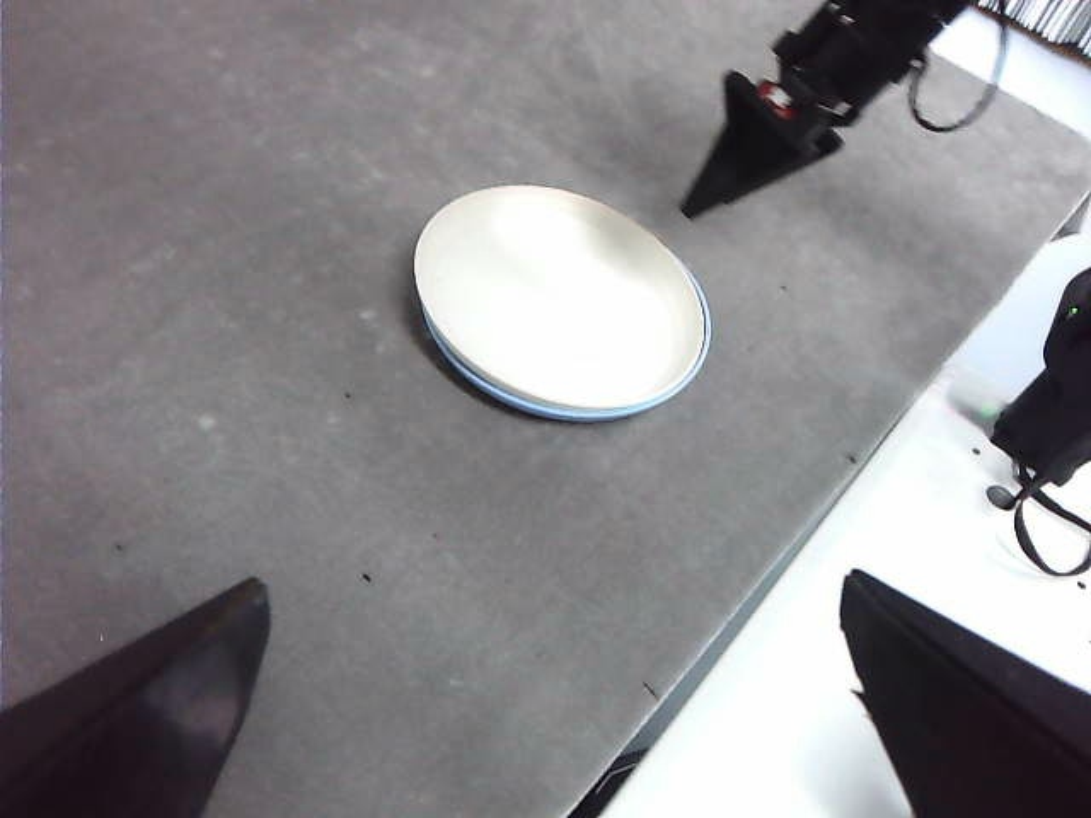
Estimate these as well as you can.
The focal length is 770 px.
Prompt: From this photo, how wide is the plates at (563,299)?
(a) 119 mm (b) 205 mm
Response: (b)

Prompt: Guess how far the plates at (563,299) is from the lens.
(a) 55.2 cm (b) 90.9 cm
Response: (a)

